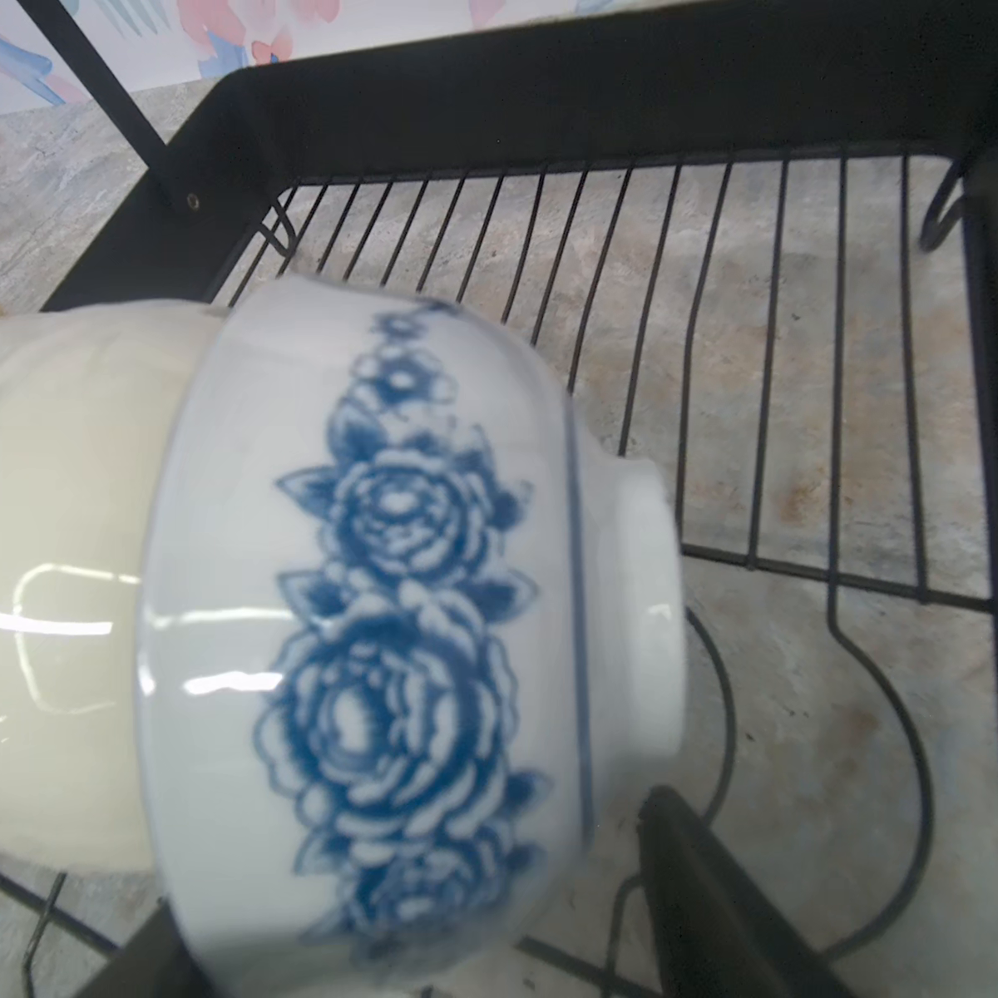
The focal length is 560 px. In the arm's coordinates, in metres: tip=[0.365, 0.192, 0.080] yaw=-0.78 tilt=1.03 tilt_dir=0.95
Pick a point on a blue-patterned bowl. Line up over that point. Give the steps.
Blue-patterned bowl: pixel (392, 605)
Where the gripper would land: (458, 818)
Offset right in the picture ≈ 0.005 m, after correcting for the viewing angle (in raw pixels, the point is left of the landing spot)
Offset up in the picture ≈ 0.018 m
Picture right, in the arm's axes = (cos(yaw), sin(yaw)) = (cos(-0.78), sin(-0.78)) = (0.711, -0.703)
Picture up, in the arm's axes = (-sin(yaw), cos(yaw)) = (0.703, 0.711)
Move = offset right * picture right + offset up * picture up = 0.005 * (0.711, -0.703) + 0.018 * (0.703, 0.711) = (0.016, 0.009) m
Target = tip + move = (0.365, 0.192) + (0.016, 0.009) = (0.381, 0.201) m
Distance to move = sqrt(0.016^2 + 0.009^2) = 0.018 m
Already lined up (within 0.02 m)? 0.018 < 0.02, so yes
